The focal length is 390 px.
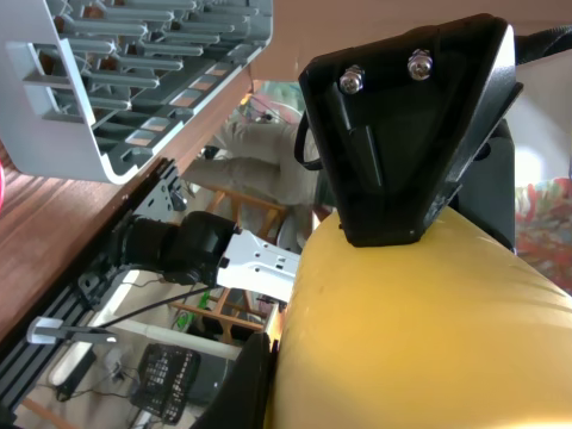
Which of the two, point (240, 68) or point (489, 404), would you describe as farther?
point (240, 68)

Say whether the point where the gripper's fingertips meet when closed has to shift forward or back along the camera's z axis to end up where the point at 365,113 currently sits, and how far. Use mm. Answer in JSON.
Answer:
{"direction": "forward", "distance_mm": 25}

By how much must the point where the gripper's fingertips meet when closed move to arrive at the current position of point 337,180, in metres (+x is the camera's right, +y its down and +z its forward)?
(0.017, -0.043, 0.012)

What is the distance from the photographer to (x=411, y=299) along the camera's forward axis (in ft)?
0.217

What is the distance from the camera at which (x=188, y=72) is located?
0.547 meters

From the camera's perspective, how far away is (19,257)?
1.243 ft

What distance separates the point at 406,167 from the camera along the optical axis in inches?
4.05

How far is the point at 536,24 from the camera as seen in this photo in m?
0.704

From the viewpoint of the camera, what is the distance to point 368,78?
12.6 centimetres

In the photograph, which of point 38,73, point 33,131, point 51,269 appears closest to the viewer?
point 38,73

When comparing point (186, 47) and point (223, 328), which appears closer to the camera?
point (186, 47)

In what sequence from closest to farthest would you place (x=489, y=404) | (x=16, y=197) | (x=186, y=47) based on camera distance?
(x=489, y=404)
(x=16, y=197)
(x=186, y=47)

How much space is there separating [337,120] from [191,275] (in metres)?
0.374

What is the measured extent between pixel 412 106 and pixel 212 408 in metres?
0.098

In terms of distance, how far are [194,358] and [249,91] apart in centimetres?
154.7

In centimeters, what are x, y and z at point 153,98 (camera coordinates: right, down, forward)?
(-16.6, -14.5, 47.9)

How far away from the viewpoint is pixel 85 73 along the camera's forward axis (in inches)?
15.87

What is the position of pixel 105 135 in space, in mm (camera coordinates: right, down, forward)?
(-196, -86, 415)

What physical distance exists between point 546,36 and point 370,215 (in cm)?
19.0

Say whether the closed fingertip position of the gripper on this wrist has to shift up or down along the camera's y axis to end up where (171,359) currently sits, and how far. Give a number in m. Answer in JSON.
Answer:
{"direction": "down", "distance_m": 0.717}

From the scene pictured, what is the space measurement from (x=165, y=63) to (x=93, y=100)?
96 millimetres

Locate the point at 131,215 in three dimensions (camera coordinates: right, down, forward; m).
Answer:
(-0.202, 0.001, 0.503)

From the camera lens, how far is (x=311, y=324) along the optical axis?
0.226 feet

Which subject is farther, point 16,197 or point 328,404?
point 16,197

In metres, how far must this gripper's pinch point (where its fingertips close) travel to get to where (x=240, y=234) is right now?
0.377

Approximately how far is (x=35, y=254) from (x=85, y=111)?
188 mm

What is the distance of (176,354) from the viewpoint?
1995 millimetres
